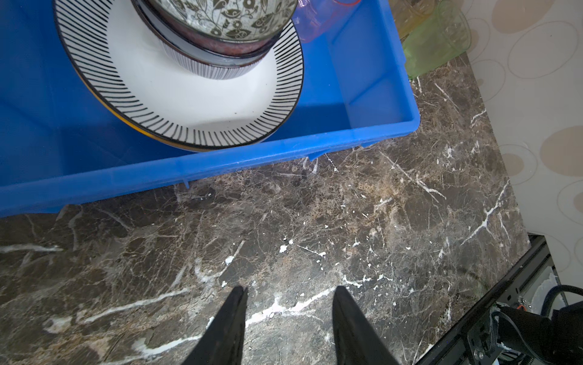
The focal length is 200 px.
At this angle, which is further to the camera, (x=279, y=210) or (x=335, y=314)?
(x=279, y=210)

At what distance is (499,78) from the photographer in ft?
1.740

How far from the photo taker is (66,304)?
171 millimetres

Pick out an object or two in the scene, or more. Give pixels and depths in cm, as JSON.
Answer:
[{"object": "green tumbler", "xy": [436, 38], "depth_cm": 31.3}, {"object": "striped-rim plate", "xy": [195, 104], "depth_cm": 20.2}, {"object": "striped bowl", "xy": [205, 66], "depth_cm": 15.7}]

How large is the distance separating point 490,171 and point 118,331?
0.697 meters

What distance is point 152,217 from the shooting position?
204 millimetres

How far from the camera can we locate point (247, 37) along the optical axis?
179mm

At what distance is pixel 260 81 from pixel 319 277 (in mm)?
236

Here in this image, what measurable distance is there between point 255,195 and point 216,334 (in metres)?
0.185

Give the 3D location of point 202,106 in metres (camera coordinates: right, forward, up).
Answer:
(-0.087, 0.205, 0.072)

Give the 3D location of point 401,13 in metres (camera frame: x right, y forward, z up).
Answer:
(0.166, 0.301, 0.232)

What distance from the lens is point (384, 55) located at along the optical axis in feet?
0.816

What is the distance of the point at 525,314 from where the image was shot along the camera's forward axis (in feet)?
1.134

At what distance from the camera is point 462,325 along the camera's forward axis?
0.353 meters

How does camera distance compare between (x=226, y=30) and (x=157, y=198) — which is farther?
(x=157, y=198)

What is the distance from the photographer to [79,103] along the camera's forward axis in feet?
0.626

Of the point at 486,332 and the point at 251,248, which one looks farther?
the point at 486,332

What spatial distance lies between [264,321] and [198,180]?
16.5cm
